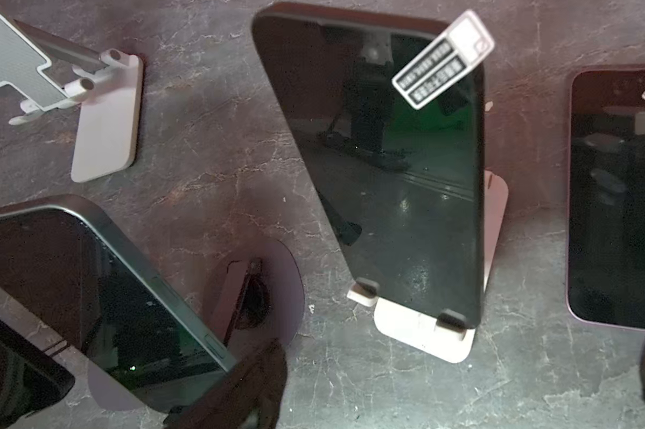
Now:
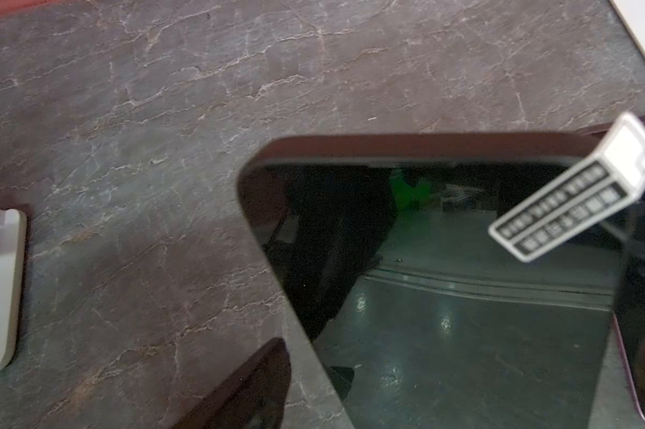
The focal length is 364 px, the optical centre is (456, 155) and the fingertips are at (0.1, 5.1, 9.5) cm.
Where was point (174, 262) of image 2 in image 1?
[241, 117]
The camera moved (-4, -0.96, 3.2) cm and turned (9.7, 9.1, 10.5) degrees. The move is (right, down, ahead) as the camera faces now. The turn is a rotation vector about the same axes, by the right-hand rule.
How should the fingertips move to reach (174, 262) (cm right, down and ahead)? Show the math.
In image 1: (241, 117)
Lens distortion: small, but non-square pixels can throw off triangulation
Depth by eye ≈ 24.6 cm
Right of the camera ≈ -19.1 cm
Down from the camera ≈ 6.8 cm
From the fingertips = (right, down, depth) - fingertips = (-19.1, 6.8, 24.6) - (0.1, 5.1, 9.5) = (-19.2, 1.7, 15.1) cm
Between the fingers? no
